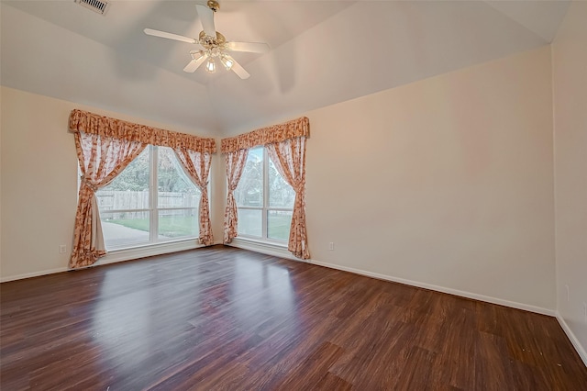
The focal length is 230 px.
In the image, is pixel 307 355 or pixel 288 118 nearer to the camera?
pixel 307 355

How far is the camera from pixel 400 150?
9.92 feet

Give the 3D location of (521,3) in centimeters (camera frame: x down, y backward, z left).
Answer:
(-159, -186, -188)

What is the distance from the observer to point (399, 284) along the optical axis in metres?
2.98

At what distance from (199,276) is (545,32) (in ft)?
15.3

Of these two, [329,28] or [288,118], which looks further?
[288,118]

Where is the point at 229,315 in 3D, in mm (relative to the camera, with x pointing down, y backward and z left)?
(1156, -2176, 616)

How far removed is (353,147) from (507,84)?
69.3 inches

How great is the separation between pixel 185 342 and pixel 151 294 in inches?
47.5

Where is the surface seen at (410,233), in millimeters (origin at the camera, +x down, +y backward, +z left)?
(498, -2945, -1529)

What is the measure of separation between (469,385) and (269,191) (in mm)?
3917

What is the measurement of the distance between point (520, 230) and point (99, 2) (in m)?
5.05

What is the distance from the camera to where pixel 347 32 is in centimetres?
265

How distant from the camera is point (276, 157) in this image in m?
4.30

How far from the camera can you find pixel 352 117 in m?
3.43

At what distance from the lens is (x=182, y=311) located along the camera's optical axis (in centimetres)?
224

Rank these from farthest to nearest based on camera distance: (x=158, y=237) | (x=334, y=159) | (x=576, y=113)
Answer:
(x=158, y=237) > (x=334, y=159) > (x=576, y=113)

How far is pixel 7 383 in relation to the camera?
135 cm

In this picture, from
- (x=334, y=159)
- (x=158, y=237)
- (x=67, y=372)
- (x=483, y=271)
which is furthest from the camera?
(x=158, y=237)

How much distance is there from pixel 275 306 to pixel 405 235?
1.89m

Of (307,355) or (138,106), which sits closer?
(307,355)

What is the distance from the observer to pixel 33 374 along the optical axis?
1425 mm

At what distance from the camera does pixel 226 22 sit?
268cm
